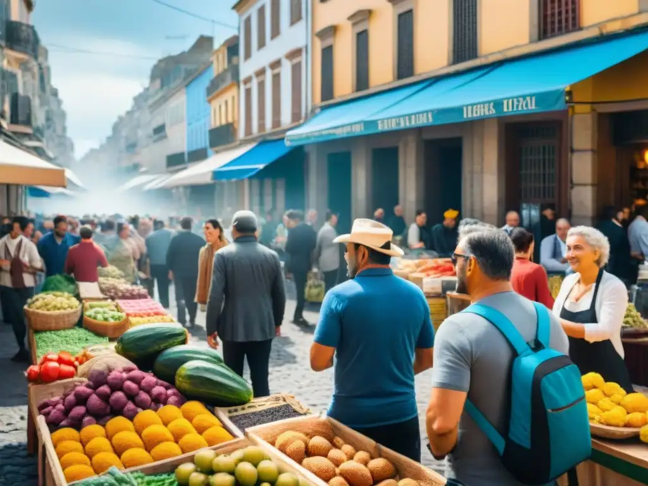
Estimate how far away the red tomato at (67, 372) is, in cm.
599.2
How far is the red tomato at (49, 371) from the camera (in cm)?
587.1
